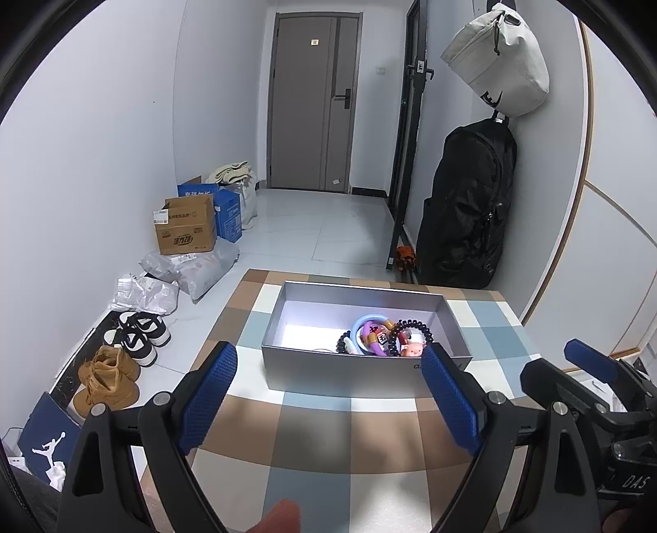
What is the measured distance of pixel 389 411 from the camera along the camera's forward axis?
0.204 m

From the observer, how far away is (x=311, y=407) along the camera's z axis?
0.206m

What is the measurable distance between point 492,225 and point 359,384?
1.492ft

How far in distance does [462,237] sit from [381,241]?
3.417ft

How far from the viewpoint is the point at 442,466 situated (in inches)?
6.03

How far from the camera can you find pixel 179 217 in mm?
899

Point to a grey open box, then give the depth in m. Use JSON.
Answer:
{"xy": [288, 365], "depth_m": 0.195}

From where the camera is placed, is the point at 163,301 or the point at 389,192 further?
the point at 389,192

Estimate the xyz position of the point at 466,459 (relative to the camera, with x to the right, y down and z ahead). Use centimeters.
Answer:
(12.1, 15.8, 15.4)

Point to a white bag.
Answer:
(501, 62)

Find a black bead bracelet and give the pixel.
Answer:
[423, 328]

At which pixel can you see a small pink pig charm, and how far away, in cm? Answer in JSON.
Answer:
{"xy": [413, 349], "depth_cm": 24.7}

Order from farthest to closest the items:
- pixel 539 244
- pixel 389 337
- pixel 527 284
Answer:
pixel 527 284 > pixel 539 244 > pixel 389 337

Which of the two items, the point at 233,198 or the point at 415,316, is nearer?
the point at 415,316

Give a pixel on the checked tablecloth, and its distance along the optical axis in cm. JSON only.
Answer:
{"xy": [312, 443], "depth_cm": 17.5}

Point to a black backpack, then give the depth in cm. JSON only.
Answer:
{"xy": [468, 209], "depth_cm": 45.8}

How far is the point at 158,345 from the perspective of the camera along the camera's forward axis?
2.286 feet

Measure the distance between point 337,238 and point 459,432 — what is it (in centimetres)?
147.3

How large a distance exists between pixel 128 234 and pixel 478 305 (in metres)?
1.159

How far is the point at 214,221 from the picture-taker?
107.6cm

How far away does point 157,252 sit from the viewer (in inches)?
37.21

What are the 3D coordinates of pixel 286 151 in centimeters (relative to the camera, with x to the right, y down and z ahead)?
(-39.8, -125.6, 222.6)

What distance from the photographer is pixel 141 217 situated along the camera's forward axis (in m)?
0.853
